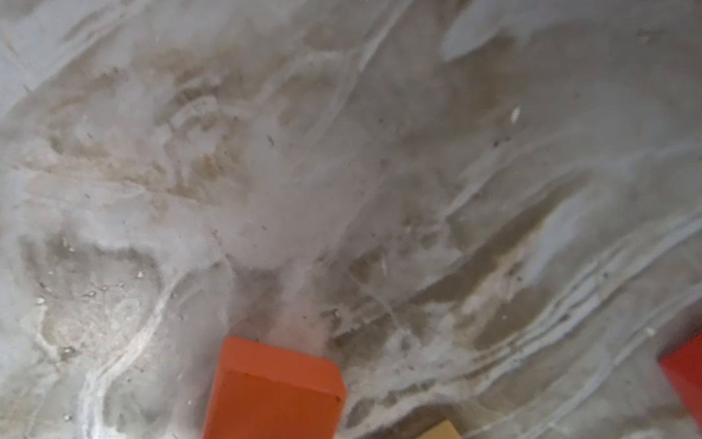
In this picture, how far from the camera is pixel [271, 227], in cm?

Somewhere near 10.0 centimetres.

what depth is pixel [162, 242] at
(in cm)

9.5 centimetres.

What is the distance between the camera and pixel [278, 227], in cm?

Roughly 10.0 centimetres.

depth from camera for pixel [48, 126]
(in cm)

The depth is 8.5 centimetres.

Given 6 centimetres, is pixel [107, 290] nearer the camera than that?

nope

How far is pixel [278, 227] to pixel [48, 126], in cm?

About 5.6 centimetres, straight-line.

